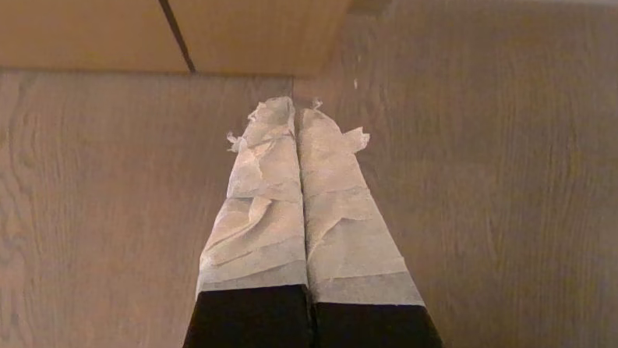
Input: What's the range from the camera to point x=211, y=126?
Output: About 654 millimeters from the camera.
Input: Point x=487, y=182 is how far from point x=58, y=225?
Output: I get 557 millimeters.
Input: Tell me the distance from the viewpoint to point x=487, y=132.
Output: Somewhere near 698 millimeters.
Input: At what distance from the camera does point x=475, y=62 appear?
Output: 704 millimeters, roughly.
